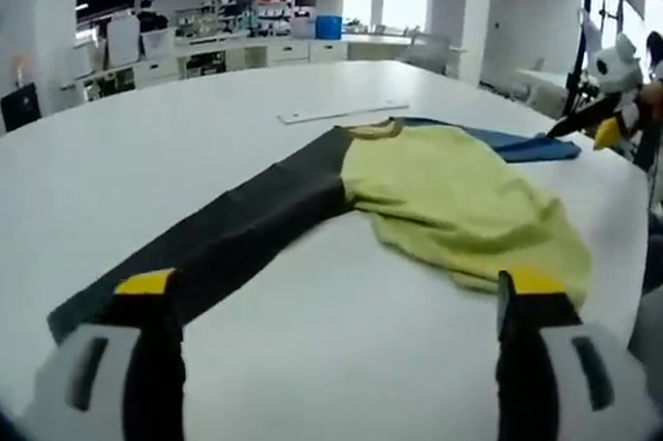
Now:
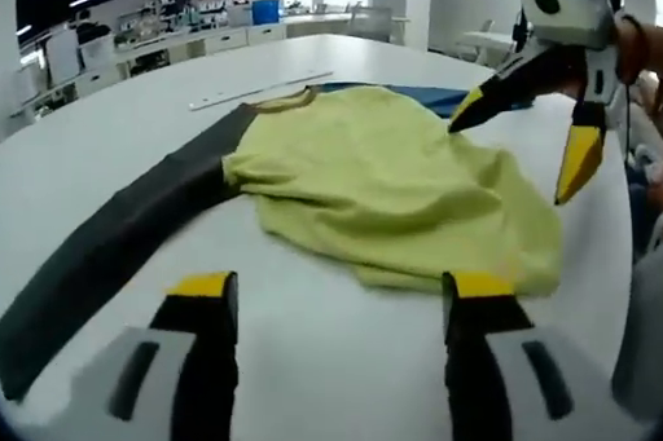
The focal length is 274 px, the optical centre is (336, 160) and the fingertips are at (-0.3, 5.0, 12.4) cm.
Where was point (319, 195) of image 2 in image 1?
[430, 218]
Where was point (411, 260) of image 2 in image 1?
[493, 272]
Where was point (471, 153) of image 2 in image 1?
[534, 197]
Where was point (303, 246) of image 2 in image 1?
[415, 256]
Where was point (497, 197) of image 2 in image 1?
[550, 232]
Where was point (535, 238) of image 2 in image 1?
[574, 266]
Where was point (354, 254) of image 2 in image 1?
[454, 264]
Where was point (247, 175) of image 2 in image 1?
[364, 195]
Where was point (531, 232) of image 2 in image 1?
[571, 261]
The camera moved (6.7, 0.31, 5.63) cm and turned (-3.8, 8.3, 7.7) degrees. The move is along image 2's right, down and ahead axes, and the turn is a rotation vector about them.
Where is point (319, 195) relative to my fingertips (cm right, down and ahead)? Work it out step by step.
In image 1: (430, 218)
Lens distortion: too large to triangulate
Estimated depth ≈ 19.4 cm
Right of the camera = (x - centre x) · depth / focal length = (319 - 336) · 19.4 / 274 = -1.2 cm
Down from the camera = (y - centre y) · depth / focal length = (195 - 160) · 19.4 / 274 = 2.5 cm
From the fingertips = (right, down, depth) - fingertips = (-1.2, 2.5, 19.4) - (-0.3, 5.0, 12.4) = (-0.9, -2.5, 7.0) cm
Would the fingertips close on that exact spot? no
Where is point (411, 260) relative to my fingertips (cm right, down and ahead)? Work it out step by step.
In image 1: (493, 272)
Lens distortion: too large to triangulate
Estimated depth ≈ 15.8 cm
Right of the camera ≈ 4.6 cm
Down from the camera ≈ 6.2 cm
From the fingertips = (right, down, depth) - fingertips = (4.6, 6.2, 15.8) - (-0.3, 5.0, 12.4) = (4.9, 1.2, 3.4) cm
Would the fingertips close on that exact spot? no
